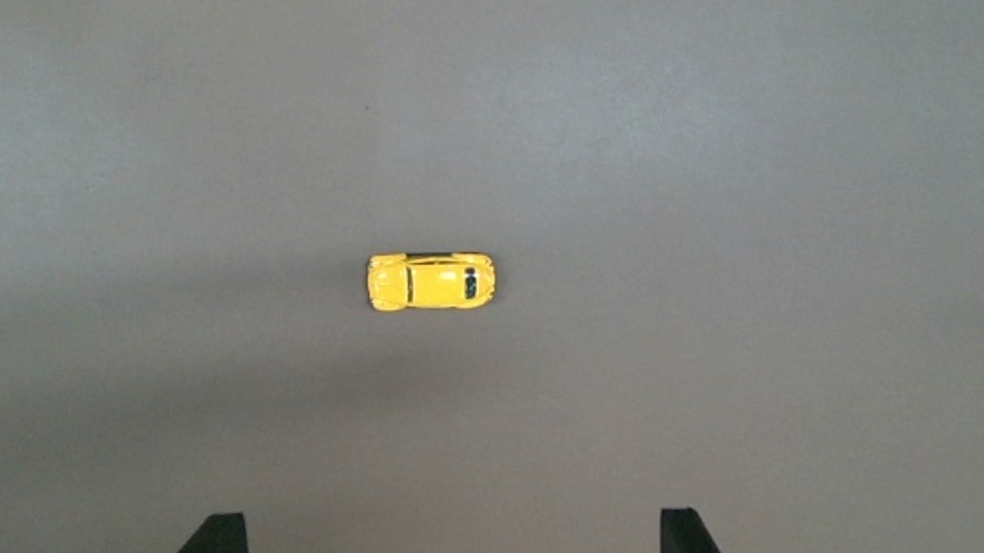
Operator: Teleop check — nudging the hand 40 inches forward, would it still be short of the yellow beetle car? (Y/N)
Robot: N
Operator: What translation, sideways and vertical only, points the jaws at the yellow beetle car in inches? No need to be exact.
Robot: left: 1 inch, up: 0 inches
